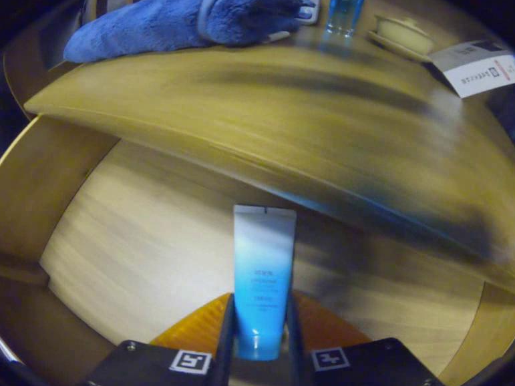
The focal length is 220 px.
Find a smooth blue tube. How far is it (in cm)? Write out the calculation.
Location: (258, 314)
Edges: (235, 282), (289, 282)
Apparent size = 289 − 235 = 54 px
Real size ≈ 3.0 cm
Distance = focal length × real size / apparent size = 220 × 3.0 / 54 = 12.2 cm
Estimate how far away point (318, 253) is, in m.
0.154
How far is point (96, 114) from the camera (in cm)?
6.1
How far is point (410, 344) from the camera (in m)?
0.121
